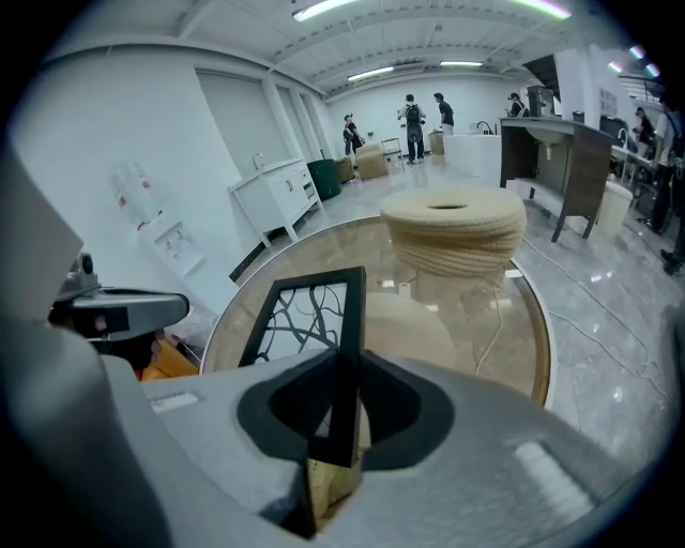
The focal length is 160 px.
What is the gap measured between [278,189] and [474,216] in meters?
1.730

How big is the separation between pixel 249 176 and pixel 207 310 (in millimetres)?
1246

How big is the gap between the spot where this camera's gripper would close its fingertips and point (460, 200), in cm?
27.1

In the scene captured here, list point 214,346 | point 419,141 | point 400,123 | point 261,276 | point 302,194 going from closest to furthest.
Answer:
1. point 214,346
2. point 261,276
3. point 302,194
4. point 419,141
5. point 400,123

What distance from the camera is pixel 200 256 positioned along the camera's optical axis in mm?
926

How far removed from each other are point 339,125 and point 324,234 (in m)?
5.879

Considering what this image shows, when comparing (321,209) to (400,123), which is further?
(400,123)

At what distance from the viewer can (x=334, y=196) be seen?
9.056ft

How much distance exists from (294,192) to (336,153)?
11.988 ft

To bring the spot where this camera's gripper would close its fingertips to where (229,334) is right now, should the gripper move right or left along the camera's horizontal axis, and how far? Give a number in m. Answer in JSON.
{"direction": "left", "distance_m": 0.266}

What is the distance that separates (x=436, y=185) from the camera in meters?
1.840

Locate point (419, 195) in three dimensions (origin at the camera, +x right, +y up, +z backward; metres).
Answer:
(0.131, 0.135, -0.267)

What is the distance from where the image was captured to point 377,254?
437 mm

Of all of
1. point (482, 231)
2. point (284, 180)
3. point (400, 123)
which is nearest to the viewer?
point (482, 231)

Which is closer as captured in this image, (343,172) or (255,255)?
(255,255)

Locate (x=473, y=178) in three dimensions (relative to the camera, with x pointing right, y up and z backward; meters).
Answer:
(1.791, 1.291, -1.773)

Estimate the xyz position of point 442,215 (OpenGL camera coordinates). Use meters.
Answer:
(0.123, 0.069, -0.187)

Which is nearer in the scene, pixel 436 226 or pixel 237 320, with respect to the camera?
pixel 436 226

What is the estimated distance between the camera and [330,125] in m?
3.974

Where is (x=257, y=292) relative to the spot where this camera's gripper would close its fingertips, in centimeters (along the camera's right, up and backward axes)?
(-23.5, -1.1, -29.6)

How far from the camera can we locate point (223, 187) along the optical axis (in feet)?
4.374

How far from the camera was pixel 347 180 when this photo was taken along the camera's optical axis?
133.90 inches

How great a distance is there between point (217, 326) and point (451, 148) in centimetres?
379.1

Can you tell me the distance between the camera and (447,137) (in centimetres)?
223.3

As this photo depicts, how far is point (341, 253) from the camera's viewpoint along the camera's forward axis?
1.536 ft

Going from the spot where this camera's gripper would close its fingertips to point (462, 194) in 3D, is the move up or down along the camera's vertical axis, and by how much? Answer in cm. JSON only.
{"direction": "up", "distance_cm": 18.3}

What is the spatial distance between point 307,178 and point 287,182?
52.6 centimetres
